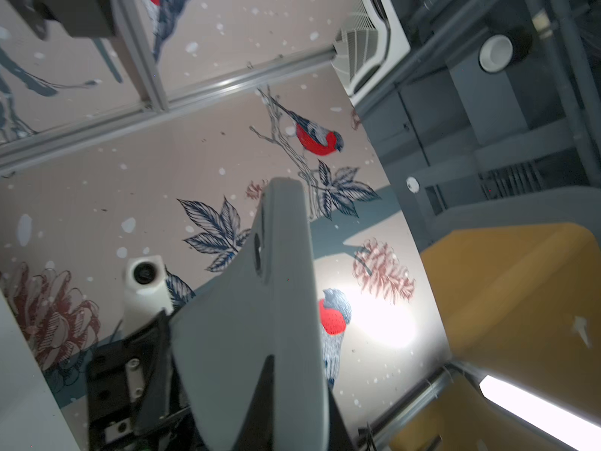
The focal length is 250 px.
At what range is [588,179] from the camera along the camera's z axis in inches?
58.18

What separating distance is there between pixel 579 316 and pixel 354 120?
1.343m

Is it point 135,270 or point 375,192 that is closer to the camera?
point 135,270

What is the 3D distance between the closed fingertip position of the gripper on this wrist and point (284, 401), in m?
0.035

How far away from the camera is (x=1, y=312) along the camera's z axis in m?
0.445

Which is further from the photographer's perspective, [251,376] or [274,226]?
[251,376]

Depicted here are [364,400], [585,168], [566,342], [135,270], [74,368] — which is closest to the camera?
[135,270]

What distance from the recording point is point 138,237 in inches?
23.34

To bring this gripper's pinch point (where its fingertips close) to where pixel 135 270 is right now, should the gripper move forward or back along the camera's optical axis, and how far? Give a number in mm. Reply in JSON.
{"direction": "forward", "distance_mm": 149}

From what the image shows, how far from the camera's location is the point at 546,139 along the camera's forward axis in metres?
1.527

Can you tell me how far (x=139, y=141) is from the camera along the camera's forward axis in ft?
2.010

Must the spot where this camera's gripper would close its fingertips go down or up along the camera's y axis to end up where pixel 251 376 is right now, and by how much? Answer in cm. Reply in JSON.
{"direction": "down", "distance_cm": 1.9}

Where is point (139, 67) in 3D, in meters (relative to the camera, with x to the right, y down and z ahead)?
(-0.298, -0.273, 0.450)

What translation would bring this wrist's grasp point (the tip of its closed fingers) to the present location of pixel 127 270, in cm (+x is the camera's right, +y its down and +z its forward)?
(-16.5, -0.8, 14.5)

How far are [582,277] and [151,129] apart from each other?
1.845 meters

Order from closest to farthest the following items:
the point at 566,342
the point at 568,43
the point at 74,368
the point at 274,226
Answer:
the point at 274,226 → the point at 74,368 → the point at 566,342 → the point at 568,43

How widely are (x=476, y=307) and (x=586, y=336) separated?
0.554 metres

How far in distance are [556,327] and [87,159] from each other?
179.9 cm

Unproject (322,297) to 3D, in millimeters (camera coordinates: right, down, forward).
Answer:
(61, 190, 720)

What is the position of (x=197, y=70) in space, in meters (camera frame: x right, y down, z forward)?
(-0.250, -0.350, 0.594)

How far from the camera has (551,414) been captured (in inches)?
24.01

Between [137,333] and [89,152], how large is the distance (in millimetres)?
591

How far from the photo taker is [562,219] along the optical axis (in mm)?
1405

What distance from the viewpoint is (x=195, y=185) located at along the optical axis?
640 millimetres

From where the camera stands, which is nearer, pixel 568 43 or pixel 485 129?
pixel 568 43

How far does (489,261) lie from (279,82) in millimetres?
1354

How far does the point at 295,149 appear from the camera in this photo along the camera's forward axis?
0.729 m
